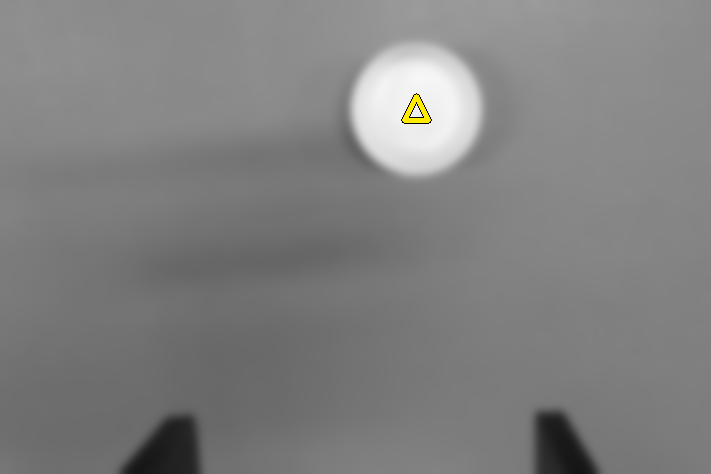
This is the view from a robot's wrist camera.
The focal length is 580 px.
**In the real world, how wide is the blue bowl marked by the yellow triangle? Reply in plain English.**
It measures about 4.9 in.

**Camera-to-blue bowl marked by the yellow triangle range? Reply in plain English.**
The depth is 22.4 in.

